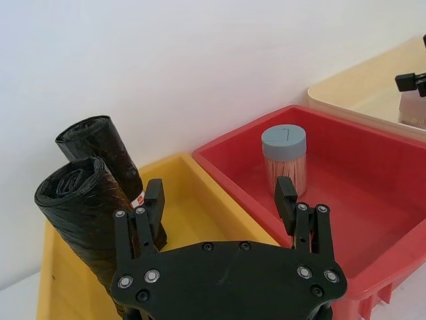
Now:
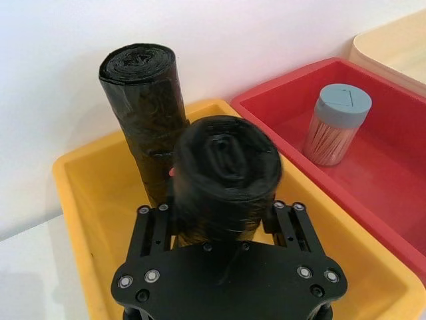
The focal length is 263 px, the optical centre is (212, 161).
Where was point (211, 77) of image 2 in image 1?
[173, 135]
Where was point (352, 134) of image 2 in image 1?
[298, 165]
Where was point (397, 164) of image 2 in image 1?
[361, 190]
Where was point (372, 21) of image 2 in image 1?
[327, 72]
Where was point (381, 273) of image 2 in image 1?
hidden
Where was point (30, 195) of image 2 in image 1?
[33, 242]
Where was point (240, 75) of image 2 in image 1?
[200, 131]
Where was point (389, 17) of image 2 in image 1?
[344, 65]
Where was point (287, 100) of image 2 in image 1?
[250, 146]
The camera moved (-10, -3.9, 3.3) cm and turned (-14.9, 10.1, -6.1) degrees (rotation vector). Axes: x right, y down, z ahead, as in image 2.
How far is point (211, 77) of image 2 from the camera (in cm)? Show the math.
Match in image 1: (173, 135)
Lens distortion: small
Without the rotation = (173, 135) rotated by (14.9, -10.1, 6.1) degrees = (127, 52)
Parallax in x = 127 - 211 = -84 px
Pixels from centre = 127 - 212 = -85 px
Depth = (focal length * move right - pixels from centre * move ahead) / parallax = (263 * (-10) - (-85) * 3.3) / (-84) = (-2630 - (-280.5)) / (-84) = -2349.5 / (-84) = 28.0 cm
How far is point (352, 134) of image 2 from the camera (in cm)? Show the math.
Match in image 1: (298, 165)
Lens distortion: small
Without the rotation = (298, 165) rotated by (14.9, -10.1, 6.1) degrees = (253, 103)
Parallax in x = 253 - 352 = -99 px
Pixels from centre = 253 - 212 = 41 px
Depth = (focal length * move right - pixels from centre * move ahead) / parallax = (263 * (-10) - 41 * 3.3) / (-99) = (-2630 - 135.3) / (-99) = -2765.3 / (-99) = 27.9 cm
